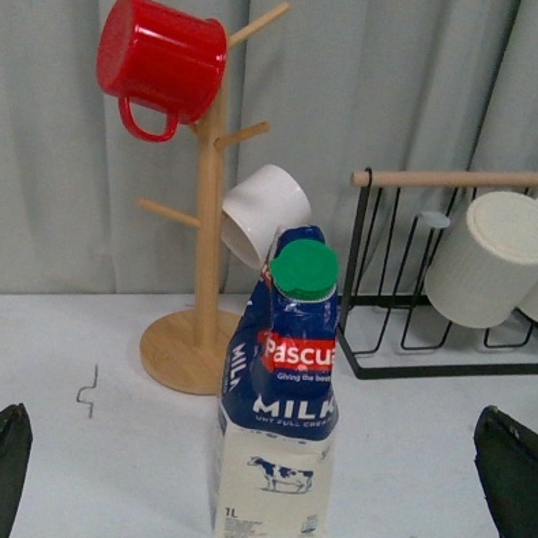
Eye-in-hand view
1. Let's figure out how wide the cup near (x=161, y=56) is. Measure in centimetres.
9 centimetres
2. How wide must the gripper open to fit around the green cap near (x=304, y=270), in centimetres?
3 centimetres
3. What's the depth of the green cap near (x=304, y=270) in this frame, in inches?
10 inches
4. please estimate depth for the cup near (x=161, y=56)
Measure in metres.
0.35 metres
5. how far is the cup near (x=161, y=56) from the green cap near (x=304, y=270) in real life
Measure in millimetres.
182 millimetres
